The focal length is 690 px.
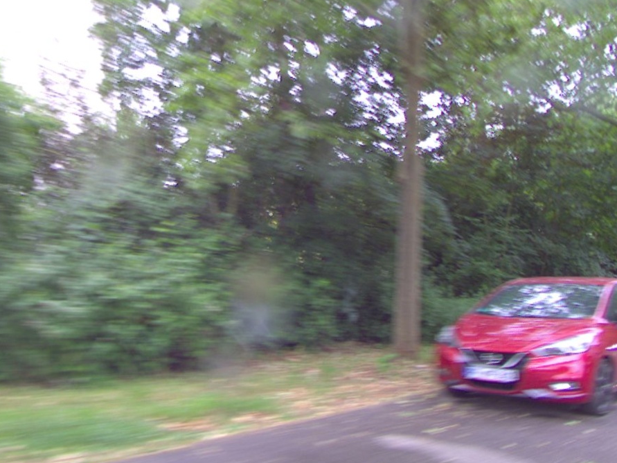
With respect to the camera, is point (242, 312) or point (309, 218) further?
point (309, 218)

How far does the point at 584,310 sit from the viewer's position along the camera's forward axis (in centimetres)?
855

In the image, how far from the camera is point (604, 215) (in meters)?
29.5

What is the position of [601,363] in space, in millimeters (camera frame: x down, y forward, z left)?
(1345, 7919, -2982)

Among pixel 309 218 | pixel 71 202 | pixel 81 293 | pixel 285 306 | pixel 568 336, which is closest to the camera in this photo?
pixel 568 336

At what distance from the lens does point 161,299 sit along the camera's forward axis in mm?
10022

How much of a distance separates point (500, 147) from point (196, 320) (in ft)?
59.5

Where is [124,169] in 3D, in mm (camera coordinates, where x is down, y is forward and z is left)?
(-1229, 13659, 3723)

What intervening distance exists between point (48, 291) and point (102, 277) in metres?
0.89

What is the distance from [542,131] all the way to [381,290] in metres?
12.2

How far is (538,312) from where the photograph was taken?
28.0 ft

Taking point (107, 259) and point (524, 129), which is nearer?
point (107, 259)

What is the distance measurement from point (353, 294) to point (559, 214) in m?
16.2

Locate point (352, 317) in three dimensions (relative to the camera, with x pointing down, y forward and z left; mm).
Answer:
(1885, 16143, -950)

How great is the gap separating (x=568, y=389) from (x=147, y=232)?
8.00 m

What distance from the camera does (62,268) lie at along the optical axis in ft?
30.6

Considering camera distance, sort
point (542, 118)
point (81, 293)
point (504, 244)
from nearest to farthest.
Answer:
point (81, 293), point (542, 118), point (504, 244)

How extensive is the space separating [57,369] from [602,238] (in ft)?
92.1

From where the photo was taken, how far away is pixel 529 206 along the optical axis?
27.5 m

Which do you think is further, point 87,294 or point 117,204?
point 117,204

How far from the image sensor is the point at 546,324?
26.6 ft

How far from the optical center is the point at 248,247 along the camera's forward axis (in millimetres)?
14489

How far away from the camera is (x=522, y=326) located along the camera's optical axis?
26.7 feet
